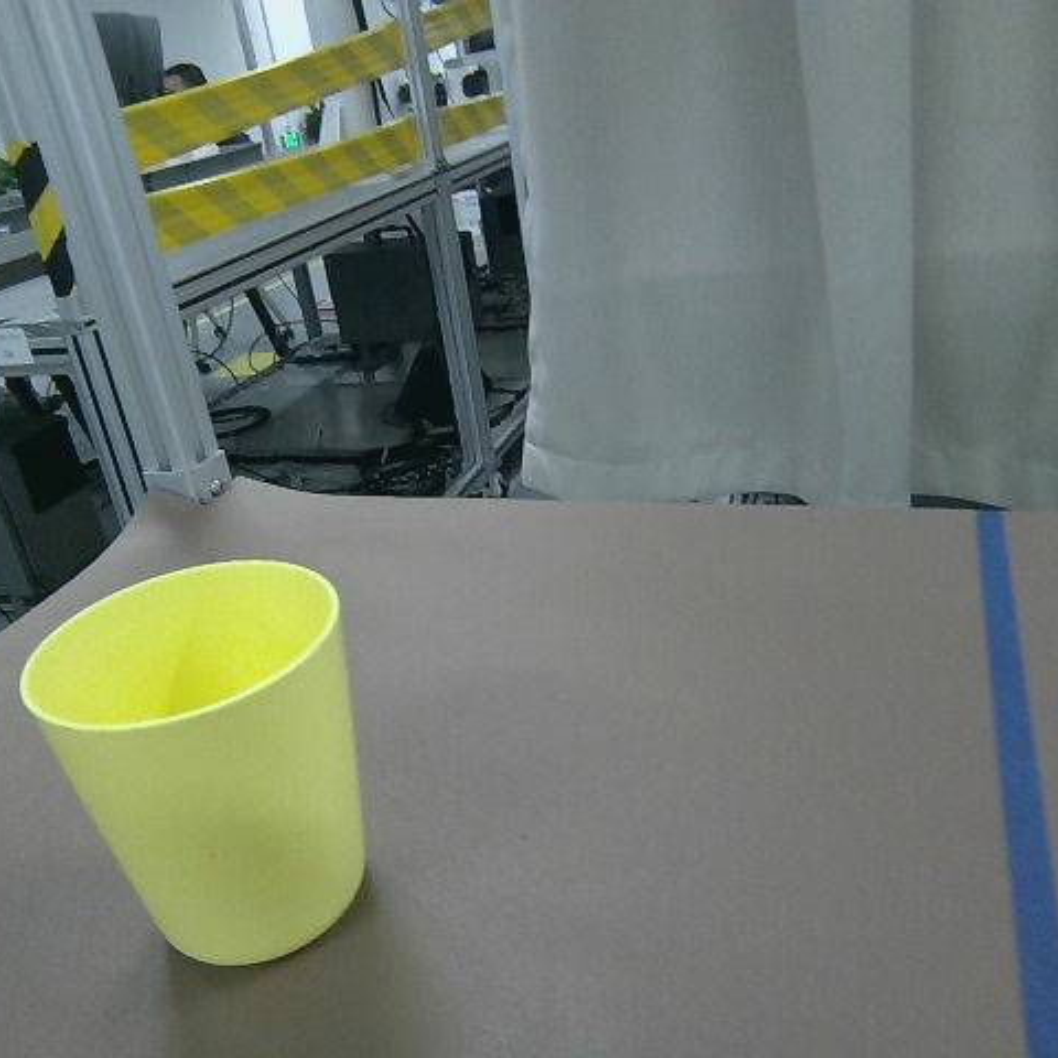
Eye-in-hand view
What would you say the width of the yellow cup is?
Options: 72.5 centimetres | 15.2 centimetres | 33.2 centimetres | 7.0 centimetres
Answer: 7.0 centimetres
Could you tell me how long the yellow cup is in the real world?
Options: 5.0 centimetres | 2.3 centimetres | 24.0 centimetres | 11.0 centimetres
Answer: 11.0 centimetres
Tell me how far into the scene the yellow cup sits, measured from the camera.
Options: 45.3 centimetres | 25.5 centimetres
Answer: 25.5 centimetres
